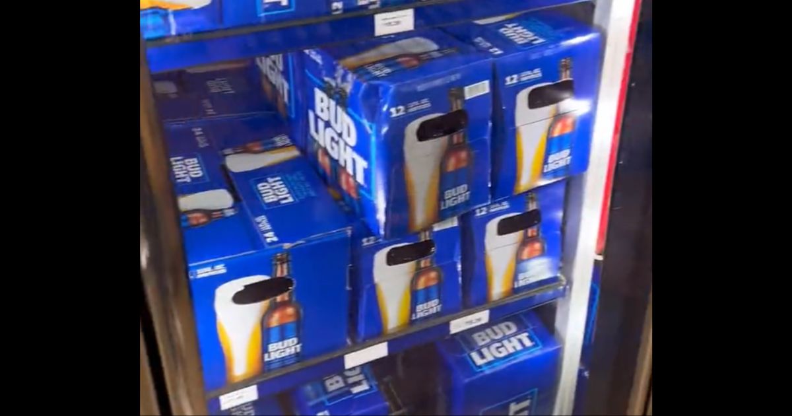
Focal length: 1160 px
physical length of the shelf at [391, 341] (metres): 0.66
